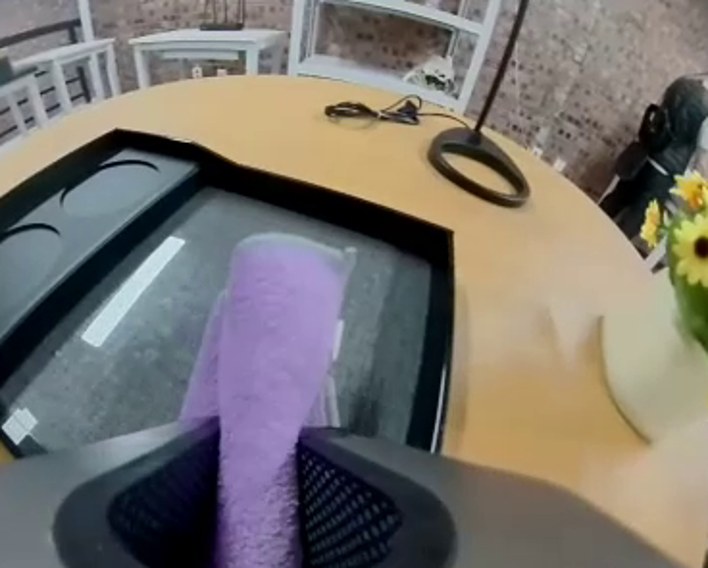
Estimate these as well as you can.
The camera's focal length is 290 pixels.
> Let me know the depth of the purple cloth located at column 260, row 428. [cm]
8.3
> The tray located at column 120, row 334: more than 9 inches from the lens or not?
No
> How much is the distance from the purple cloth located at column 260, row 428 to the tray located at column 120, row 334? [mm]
98
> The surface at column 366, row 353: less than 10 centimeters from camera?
No
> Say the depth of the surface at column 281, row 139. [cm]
31.5
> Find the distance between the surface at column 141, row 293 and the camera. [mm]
134
